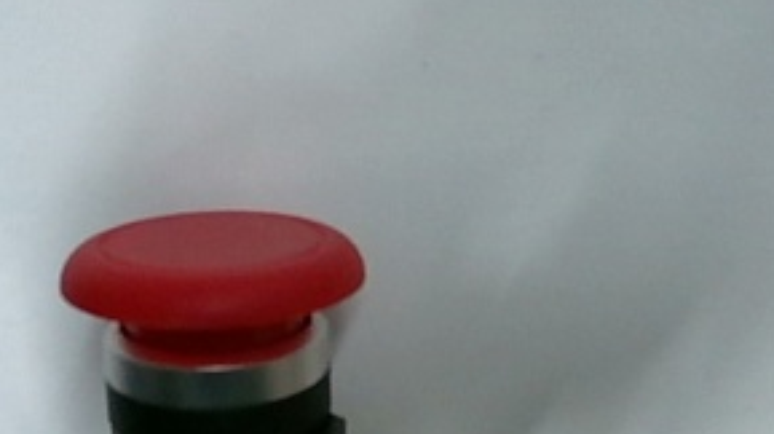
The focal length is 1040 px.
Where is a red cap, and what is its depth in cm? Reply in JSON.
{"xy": [202, 287], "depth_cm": 13.1}
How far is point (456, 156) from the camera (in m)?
0.184
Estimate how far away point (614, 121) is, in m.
0.181
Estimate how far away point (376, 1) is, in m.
0.177
